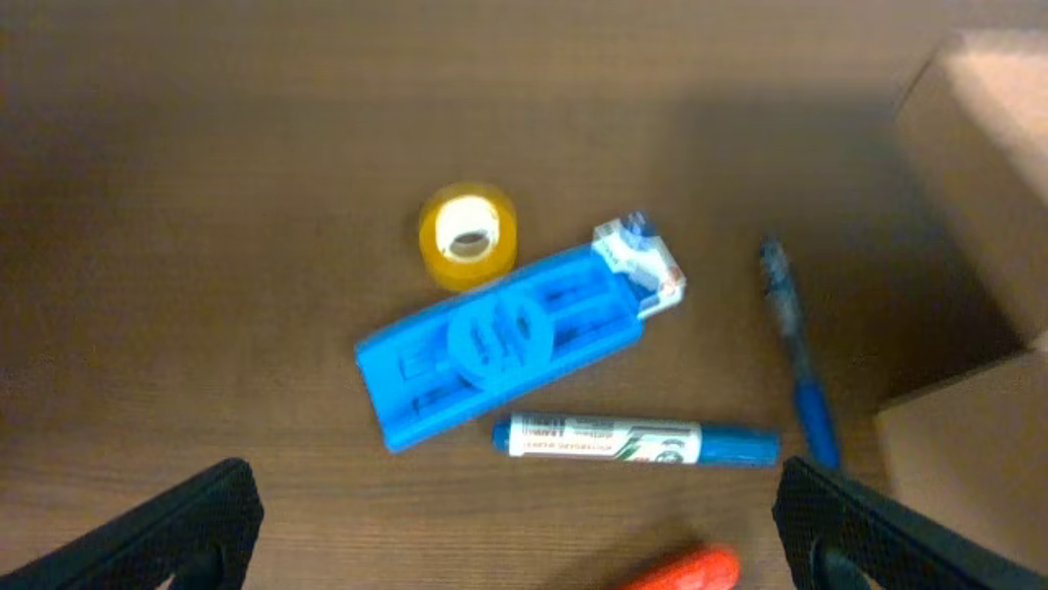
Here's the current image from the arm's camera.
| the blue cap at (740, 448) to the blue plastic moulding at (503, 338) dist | 13 cm |
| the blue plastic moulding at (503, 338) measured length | 15 cm |
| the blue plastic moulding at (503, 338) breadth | 6 cm |
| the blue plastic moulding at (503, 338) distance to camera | 27 cm |
